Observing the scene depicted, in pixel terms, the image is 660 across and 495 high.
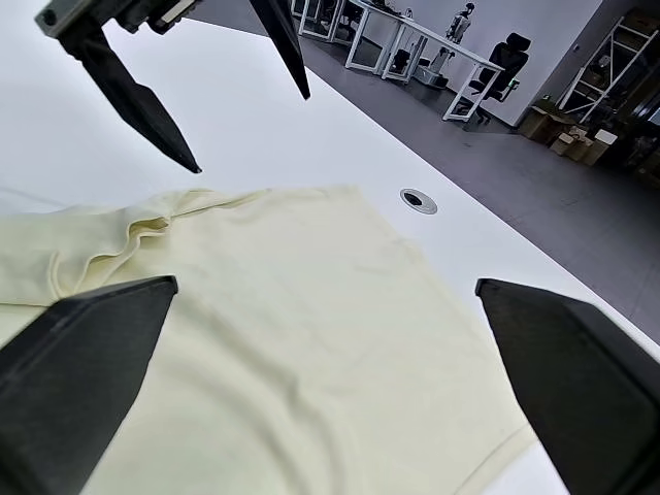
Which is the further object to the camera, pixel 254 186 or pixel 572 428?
pixel 254 186

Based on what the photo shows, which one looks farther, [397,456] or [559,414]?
[397,456]

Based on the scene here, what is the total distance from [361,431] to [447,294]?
17.5 centimetres

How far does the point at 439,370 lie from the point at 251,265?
0.566 ft

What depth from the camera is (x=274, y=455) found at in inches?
6.59

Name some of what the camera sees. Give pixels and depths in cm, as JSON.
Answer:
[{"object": "cloth", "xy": [290, 339], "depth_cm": 22.0}]

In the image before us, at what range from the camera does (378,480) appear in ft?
0.580

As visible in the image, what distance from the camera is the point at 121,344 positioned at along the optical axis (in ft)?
0.239

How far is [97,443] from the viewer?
64 mm

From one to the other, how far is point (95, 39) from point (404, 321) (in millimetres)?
281

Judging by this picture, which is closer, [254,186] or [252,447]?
[252,447]

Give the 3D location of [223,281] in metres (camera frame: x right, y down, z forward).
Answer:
(-0.080, 0.012, 0.235)

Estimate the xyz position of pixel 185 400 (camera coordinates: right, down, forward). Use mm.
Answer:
(-78, 74, 171)

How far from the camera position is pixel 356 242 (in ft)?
1.074

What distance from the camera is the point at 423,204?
44.2 cm

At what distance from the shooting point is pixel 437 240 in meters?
0.386

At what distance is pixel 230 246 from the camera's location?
263 millimetres

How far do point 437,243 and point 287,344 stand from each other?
244 mm
